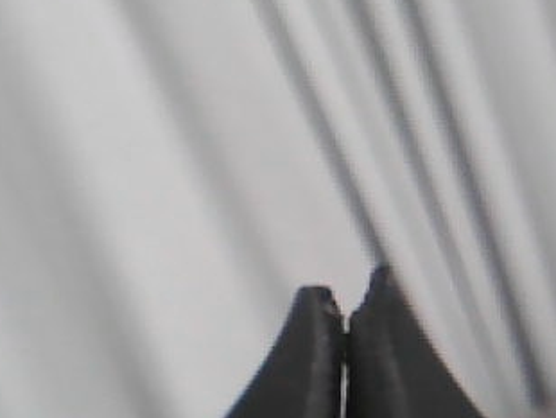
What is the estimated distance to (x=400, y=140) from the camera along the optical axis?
779mm

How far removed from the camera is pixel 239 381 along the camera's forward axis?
693 millimetres

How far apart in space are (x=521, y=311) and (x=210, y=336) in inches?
12.96

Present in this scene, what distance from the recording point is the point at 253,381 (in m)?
0.088

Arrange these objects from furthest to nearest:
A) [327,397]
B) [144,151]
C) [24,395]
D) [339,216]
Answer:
[339,216]
[144,151]
[24,395]
[327,397]

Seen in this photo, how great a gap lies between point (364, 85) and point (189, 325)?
0.244 m

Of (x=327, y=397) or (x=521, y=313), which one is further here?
(x=521, y=313)

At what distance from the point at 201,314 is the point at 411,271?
0.202 metres

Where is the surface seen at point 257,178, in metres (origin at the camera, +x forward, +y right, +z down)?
(0.698, -0.016, -0.024)

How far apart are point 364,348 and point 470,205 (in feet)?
2.436

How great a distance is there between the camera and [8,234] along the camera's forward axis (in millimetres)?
606

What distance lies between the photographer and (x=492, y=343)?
0.832m

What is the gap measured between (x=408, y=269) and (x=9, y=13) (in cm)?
38.9

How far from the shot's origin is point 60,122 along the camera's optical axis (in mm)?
618

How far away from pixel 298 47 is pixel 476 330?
31.5 cm

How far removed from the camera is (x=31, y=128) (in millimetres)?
610

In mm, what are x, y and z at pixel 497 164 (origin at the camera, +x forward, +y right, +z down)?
(817, 206, -41)

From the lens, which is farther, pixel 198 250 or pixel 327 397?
pixel 198 250

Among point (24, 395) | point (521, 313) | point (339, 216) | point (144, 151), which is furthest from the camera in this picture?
point (521, 313)

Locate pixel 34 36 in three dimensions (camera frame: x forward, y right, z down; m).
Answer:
(0.602, -0.163, -0.116)

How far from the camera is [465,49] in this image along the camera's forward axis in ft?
2.670

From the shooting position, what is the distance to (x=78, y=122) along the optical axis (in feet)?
2.043

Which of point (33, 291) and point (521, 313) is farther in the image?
point (521, 313)
